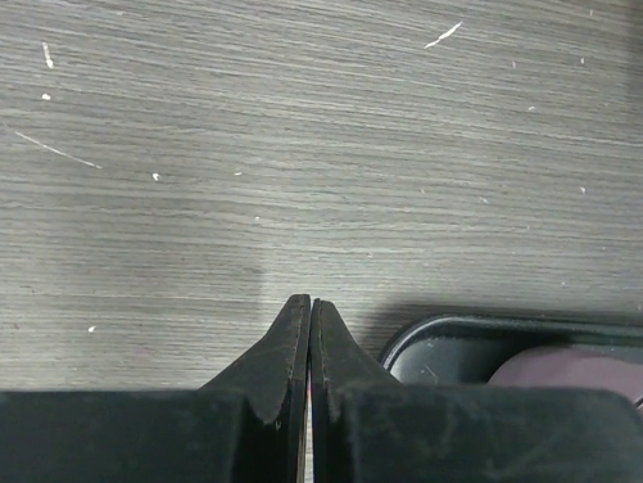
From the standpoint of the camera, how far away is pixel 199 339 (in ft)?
0.750

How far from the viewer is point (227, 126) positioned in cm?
23.1

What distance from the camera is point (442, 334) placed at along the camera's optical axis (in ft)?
0.824

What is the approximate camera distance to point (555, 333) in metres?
0.256

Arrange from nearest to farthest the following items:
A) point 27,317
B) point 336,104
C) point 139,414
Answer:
point 139,414, point 27,317, point 336,104

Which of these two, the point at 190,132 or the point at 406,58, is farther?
the point at 406,58

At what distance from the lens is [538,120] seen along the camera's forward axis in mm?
270

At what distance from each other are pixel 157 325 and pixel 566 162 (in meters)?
0.228

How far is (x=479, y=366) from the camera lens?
0.261 m

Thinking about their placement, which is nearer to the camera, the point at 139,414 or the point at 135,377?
the point at 139,414

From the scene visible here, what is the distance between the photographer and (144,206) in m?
0.222

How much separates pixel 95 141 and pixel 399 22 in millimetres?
156

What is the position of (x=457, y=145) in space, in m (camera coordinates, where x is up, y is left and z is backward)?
(0.049, -0.070, -0.259)

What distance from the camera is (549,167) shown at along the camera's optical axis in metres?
0.272

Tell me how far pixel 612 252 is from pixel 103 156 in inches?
10.65

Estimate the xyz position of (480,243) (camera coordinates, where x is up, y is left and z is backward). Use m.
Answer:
(-0.001, -0.083, -0.262)

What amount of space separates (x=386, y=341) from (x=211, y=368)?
8.6 cm

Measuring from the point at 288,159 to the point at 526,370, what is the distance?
15.2 centimetres

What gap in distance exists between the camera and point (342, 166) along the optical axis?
9.61 inches

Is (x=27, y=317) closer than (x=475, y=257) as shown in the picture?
Yes

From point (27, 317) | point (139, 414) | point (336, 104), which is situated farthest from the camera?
point (336, 104)

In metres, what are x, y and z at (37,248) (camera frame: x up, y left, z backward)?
(-0.003, 0.122, -0.212)

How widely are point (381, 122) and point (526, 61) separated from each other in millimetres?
90
